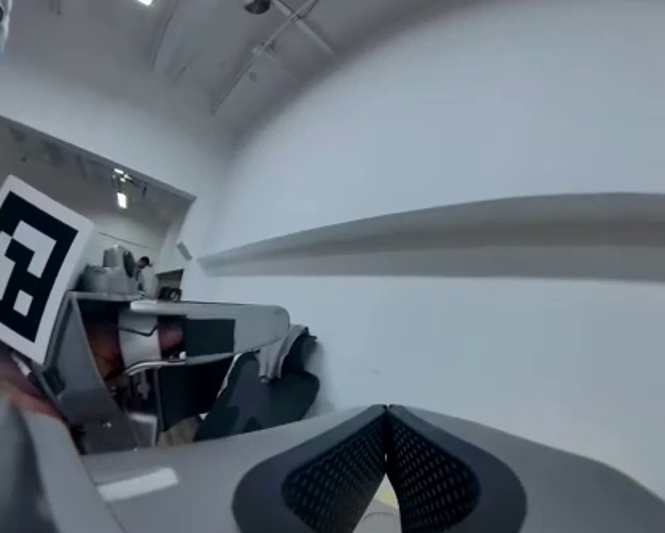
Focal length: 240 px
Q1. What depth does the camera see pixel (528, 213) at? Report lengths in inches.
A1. 20

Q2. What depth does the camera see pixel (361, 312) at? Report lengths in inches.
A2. 36

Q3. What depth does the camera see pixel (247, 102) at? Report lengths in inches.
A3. 100

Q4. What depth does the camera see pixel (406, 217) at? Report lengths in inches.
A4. 29

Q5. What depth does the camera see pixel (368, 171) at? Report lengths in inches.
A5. 35

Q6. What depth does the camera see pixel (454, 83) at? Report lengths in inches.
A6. 29

